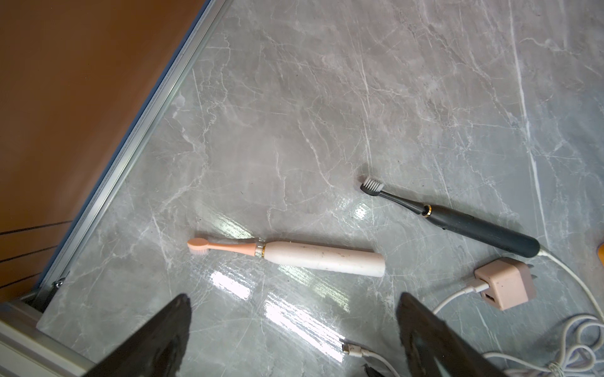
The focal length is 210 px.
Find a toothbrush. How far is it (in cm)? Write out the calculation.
Location: (445, 217)
Endpoints: (360, 186), (538, 251)
Apparent size = √((538 - 360)² + (251 - 186)²) = 189 px
Physical size ≈ 22.0 cm
Distance = focal length × physical size / apparent size = 210 × 22.0 / 189 = 24.4 cm
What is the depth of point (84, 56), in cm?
18.3
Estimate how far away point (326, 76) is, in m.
0.25
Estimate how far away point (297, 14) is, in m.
0.25
